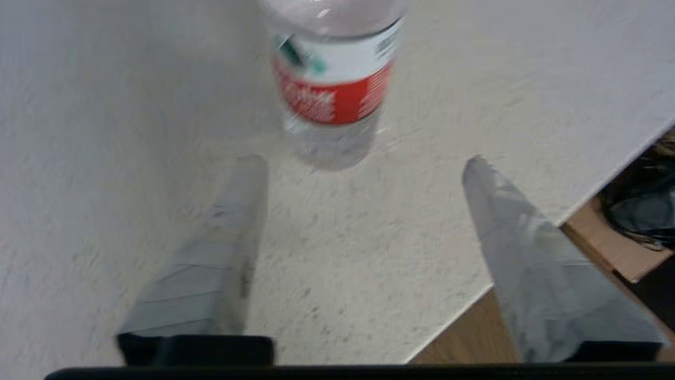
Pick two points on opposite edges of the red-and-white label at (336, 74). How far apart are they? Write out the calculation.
True span ≈ 5.5 cm
Endpoints: (277, 80), (390, 70)
Span in the image = sqrt((390 - 277)^2 + (80 - 70)^2) = 113 px
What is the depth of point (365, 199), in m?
0.229
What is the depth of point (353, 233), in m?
0.219
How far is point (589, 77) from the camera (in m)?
0.283
